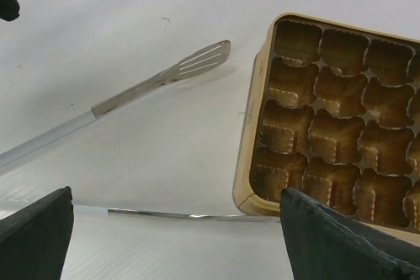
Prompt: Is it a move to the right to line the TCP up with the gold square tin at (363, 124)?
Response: Yes

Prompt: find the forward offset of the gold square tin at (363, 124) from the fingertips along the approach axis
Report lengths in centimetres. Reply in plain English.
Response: 13.0cm from the fingertips.

